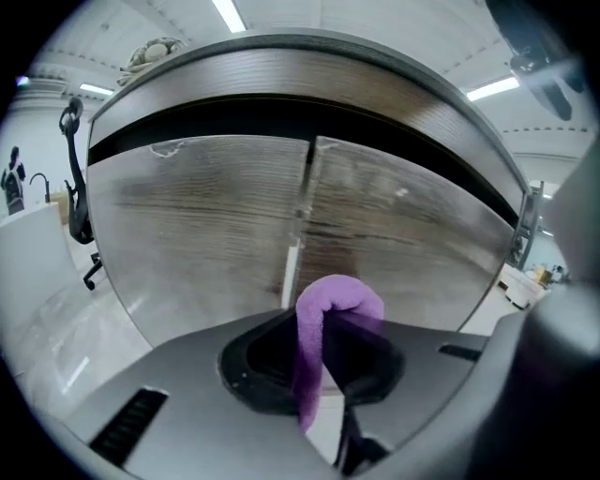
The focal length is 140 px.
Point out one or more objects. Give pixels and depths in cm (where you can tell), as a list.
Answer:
- purple cloth (311, 313): 8.7 cm
- cabinet doors (217, 217)

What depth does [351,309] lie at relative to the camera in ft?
0.301

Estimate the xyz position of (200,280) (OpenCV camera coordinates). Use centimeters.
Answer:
(-10.3, 4.3, 12.2)

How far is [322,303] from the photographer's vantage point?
87 millimetres

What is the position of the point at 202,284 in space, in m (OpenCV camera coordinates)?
(-0.102, 0.047, 0.123)

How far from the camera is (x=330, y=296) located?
88 mm

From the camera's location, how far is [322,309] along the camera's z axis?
8.8cm

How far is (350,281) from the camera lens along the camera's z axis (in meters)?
0.091

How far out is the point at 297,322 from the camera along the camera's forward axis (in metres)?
0.091

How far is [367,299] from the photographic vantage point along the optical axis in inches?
3.55

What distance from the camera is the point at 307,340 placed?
9.0 cm
